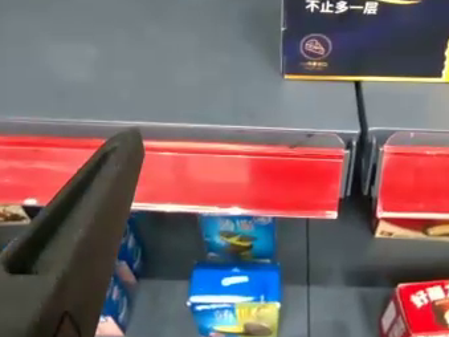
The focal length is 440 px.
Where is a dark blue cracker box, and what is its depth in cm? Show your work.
Location: (235, 289)
Edge pixels: (188, 301), (280, 301)
Span in the image = 280 - 188 = 92 px
Physical span ≈ 9.4 cm
Depth = focal length × physical span / span in the image = 440 × 9.4 / 92 = 45.0 cm
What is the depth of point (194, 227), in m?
0.62
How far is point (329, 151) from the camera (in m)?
0.22
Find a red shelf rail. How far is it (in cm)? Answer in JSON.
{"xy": [266, 179], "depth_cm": 22.9}
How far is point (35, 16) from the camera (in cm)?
28.8
